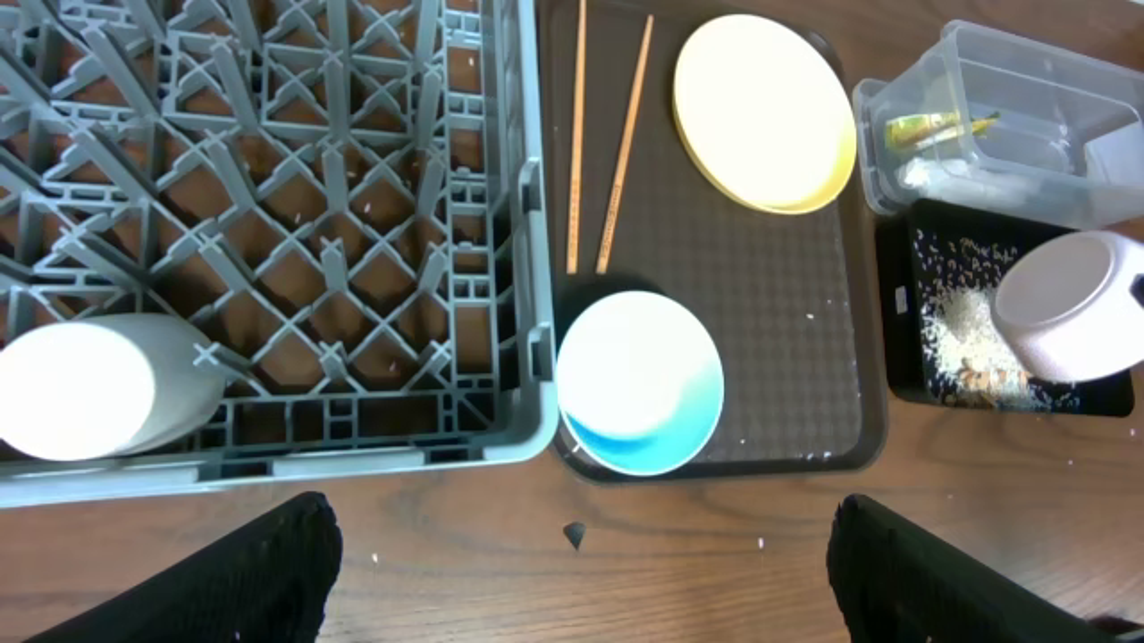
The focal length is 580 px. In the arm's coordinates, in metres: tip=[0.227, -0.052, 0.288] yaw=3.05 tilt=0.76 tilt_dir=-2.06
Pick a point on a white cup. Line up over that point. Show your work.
White cup: pixel (109, 393)
Where the gripper would land: (415, 474)
Offset right in the image ~ -0.134 m
Offset up in the image ~ 0.035 m
Image right, in the arm's axes = (cos(yaw), sin(yaw)) = (cos(3.05), sin(3.05)) = (-0.996, 0.091)
Image up, in the arm's axes = (-sin(yaw), cos(yaw)) = (-0.091, -0.996)
Move = offset right * image right + offset up * image up = -0.134 * (-0.996, 0.091) + 0.035 * (-0.091, -0.996) = (0.130, -0.047) m
Goal = tip + move = (0.227, -0.052) + (0.130, -0.047) = (0.357, -0.099) m
Distance to move = sqrt(0.130**2 + (-0.047)**2) = 0.138 m
Already lined up (within 0.02 m)? 0.138 >= 0.02, so no
